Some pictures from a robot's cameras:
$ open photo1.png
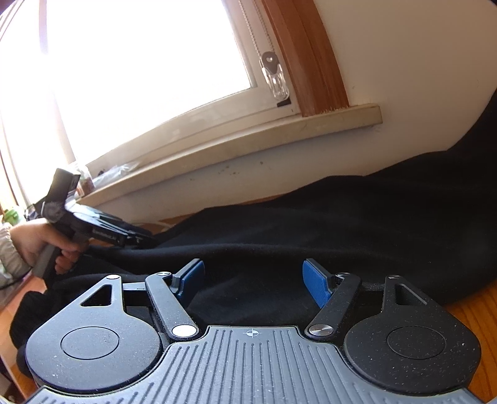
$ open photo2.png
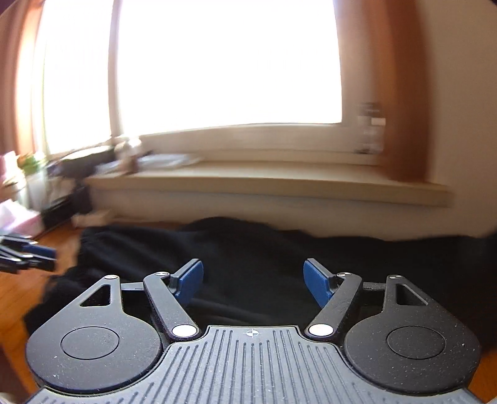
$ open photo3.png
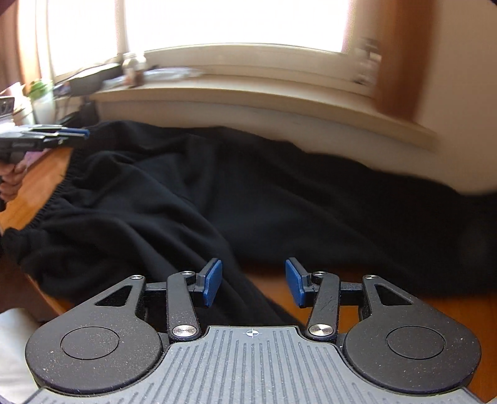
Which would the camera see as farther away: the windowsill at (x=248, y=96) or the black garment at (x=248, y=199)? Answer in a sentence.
The windowsill is deeper.

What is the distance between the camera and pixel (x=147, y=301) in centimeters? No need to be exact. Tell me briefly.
8cm.

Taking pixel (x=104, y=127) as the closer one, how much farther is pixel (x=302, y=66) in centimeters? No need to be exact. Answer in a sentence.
My estimate is 7cm.

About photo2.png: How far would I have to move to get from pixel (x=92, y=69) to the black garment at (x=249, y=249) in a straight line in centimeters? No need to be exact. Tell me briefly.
Best guess: 84cm.

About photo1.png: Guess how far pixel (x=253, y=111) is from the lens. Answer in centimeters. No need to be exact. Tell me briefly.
Somewhere near 45cm.

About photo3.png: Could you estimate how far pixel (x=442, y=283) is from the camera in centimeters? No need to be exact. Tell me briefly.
About 19cm from the camera.

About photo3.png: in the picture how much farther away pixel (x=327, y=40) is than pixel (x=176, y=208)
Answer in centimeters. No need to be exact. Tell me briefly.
Roughly 14cm.

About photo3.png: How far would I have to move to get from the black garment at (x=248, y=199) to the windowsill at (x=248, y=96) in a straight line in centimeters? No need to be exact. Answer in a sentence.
The distance is about 20cm.

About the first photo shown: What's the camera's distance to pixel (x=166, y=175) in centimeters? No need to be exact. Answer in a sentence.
That's 38cm.

